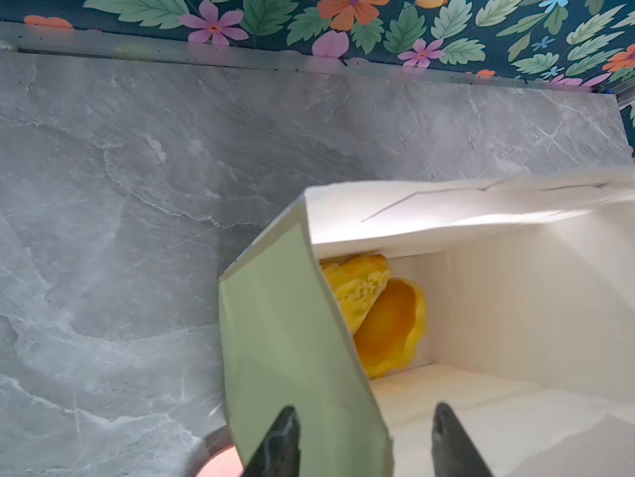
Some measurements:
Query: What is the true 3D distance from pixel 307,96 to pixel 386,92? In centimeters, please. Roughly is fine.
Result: 10
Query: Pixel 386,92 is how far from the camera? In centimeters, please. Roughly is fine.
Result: 42
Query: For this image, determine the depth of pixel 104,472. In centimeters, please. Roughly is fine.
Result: 30
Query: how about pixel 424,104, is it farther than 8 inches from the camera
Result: yes
